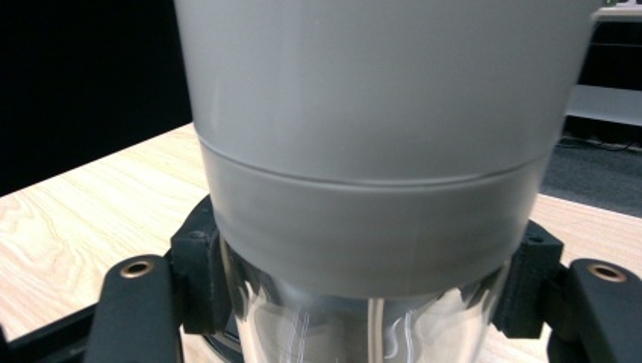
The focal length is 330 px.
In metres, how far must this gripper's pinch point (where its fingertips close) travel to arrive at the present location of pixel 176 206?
0.320

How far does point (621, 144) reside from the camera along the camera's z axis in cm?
174.5

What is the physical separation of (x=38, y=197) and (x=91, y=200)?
74 mm

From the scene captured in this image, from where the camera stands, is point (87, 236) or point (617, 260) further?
point (87, 236)

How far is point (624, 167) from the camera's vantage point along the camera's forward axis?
1.627 m

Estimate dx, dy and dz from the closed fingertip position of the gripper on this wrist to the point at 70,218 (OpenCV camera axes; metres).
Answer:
(-0.291, 0.036, 0.256)

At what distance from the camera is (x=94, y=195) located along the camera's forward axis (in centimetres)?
40.6

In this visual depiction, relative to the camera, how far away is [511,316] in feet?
0.250

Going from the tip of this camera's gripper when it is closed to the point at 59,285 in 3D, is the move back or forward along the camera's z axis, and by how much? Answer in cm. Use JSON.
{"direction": "forward", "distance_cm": 17.3}

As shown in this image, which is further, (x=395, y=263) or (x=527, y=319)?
(x=527, y=319)

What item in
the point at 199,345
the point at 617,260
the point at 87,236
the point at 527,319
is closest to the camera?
the point at 527,319

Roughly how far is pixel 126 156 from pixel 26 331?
0.298 meters

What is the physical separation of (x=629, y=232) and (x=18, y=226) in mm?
635

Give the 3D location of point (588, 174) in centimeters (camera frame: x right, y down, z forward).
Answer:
(129.6, -3.1, 158.0)

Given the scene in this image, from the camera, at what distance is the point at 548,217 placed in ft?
1.130

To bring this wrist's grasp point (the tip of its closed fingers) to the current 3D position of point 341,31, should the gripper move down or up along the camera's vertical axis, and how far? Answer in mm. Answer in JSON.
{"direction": "up", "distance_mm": 24}

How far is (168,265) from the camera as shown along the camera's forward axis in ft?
0.227

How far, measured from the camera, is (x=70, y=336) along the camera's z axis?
0.207 feet

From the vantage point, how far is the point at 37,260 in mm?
314

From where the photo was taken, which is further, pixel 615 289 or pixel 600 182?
pixel 600 182

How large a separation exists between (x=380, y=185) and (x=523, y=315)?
5.7cm

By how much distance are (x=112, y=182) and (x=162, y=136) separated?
144 mm

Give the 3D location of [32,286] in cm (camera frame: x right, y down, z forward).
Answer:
(-25.2, 9.2, 28.6)

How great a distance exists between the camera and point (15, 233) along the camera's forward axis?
1.145 feet

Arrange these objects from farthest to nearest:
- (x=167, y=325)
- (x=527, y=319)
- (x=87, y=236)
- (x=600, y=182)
(x=600, y=182) → (x=87, y=236) → (x=527, y=319) → (x=167, y=325)

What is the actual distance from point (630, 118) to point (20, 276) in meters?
2.087

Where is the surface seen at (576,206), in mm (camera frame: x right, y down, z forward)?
(280, 28, 357)
